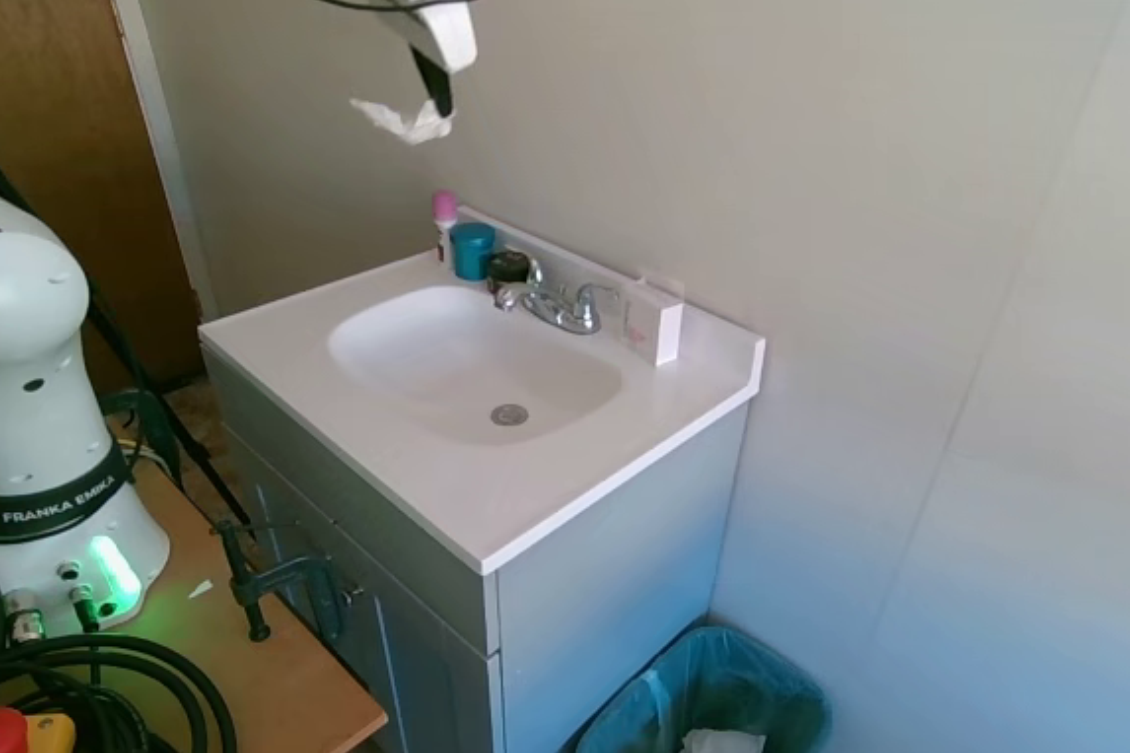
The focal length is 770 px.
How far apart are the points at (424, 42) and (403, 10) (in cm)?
4.6
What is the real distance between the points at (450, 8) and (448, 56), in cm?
4.5
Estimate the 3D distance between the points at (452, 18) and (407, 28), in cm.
9.5
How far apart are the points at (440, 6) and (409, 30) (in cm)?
9.1
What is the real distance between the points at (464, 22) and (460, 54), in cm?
3.1
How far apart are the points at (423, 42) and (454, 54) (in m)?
0.054
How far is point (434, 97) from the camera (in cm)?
93.7
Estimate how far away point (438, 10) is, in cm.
79.1
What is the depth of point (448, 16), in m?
0.798
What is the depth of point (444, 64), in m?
0.828
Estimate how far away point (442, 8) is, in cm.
79.2
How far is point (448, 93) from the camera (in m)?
0.944
